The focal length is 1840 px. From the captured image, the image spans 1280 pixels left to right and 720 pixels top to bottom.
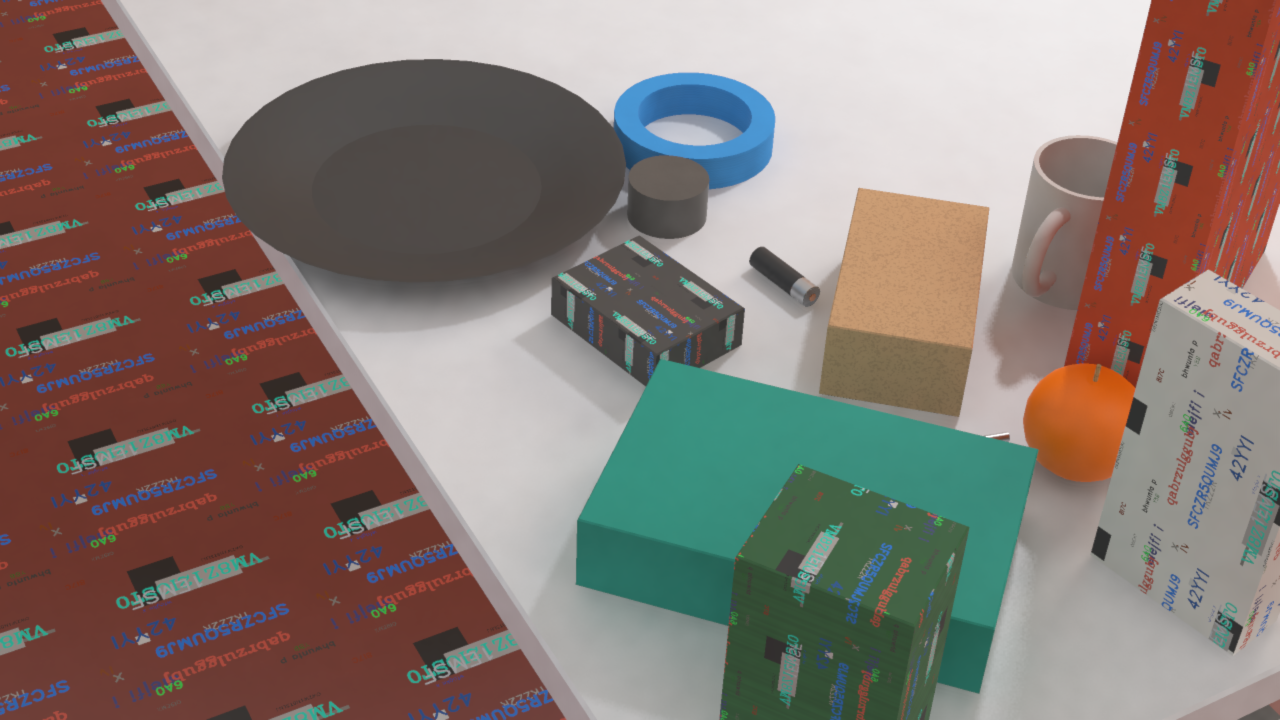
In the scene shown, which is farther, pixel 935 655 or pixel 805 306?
pixel 805 306

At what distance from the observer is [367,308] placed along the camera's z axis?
1.09 metres

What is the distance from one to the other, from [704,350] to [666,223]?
12.7 centimetres

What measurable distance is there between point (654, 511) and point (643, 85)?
436mm

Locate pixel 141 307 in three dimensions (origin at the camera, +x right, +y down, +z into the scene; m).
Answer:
(-0.583, -0.061, 2.153)

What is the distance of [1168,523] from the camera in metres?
0.90

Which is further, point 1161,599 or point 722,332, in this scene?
point 722,332

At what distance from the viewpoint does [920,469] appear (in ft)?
3.05

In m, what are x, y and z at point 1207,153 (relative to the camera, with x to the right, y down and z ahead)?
(0.278, -0.101, 0.903)

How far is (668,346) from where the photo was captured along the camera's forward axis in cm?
102.6

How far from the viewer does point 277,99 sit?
122.0 centimetres

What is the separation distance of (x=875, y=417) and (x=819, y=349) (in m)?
0.12

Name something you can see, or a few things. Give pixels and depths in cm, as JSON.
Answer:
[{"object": "battery", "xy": [784, 276], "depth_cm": 110.7}, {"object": "mug", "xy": [1061, 218], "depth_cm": 106.4}]

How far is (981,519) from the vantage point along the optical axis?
903mm

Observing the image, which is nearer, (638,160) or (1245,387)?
(1245,387)

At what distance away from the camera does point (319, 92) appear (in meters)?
1.24

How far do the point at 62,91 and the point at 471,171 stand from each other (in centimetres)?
149.8

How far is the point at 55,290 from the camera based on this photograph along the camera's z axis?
2.17 m
